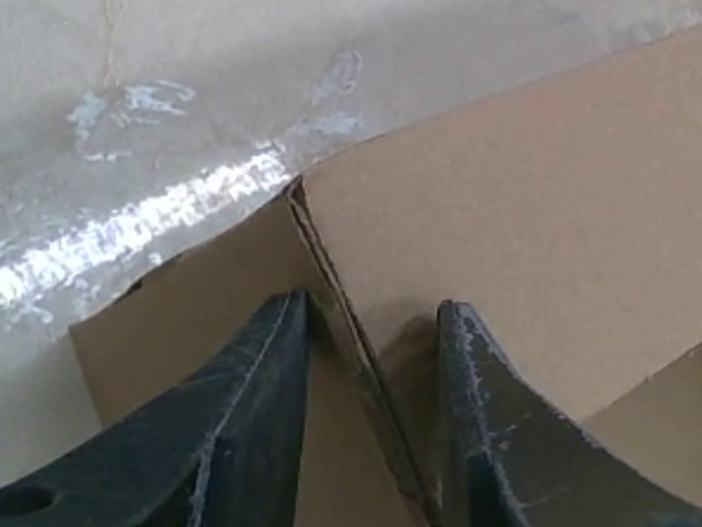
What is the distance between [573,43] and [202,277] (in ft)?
0.973

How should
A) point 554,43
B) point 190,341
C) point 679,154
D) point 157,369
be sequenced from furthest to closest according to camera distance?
point 554,43, point 157,369, point 190,341, point 679,154

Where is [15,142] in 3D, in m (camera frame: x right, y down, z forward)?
(-0.108, -0.039, 0.302)

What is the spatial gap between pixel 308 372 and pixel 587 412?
0.049 m

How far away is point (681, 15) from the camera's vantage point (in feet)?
1.547

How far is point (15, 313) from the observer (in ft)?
0.965

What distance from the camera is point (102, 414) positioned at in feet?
0.972

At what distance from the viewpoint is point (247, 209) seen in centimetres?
33.5

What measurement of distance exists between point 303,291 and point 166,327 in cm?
7.6

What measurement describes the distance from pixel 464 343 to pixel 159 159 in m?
0.225

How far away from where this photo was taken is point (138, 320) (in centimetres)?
23.7

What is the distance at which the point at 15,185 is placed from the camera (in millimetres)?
300

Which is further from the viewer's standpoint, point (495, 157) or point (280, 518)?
point (495, 157)

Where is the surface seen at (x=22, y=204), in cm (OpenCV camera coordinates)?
(-10.4, -1.9, 30.0)

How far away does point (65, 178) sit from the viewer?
30.8cm

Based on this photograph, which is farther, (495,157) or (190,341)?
(190,341)

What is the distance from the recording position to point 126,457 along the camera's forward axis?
0.087 metres

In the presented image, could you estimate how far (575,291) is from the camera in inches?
6.43

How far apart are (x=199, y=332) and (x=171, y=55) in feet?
0.529

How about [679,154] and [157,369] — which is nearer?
[679,154]

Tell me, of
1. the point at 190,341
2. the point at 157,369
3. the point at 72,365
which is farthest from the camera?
the point at 72,365

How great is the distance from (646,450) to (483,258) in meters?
0.274

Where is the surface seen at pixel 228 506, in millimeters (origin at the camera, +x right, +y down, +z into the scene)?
(-11, 22, 88)
